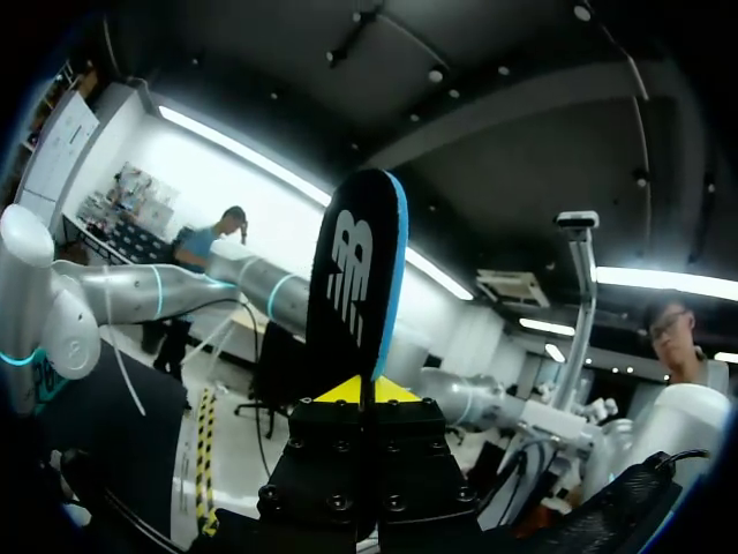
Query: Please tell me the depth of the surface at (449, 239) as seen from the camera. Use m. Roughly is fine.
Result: 3.8 m
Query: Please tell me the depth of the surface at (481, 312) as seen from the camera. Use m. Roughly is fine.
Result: 4.5 m
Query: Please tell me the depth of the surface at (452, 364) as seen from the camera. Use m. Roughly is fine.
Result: 4.4 m
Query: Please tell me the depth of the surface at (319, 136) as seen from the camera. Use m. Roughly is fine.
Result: 2.8 m
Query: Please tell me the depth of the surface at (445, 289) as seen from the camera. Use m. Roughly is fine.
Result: 4.5 m
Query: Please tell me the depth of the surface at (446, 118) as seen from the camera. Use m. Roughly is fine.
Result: 1.6 m
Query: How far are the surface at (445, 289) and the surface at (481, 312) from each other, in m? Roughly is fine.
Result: 0.9 m
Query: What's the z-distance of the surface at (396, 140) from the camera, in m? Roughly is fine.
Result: 2.1 m
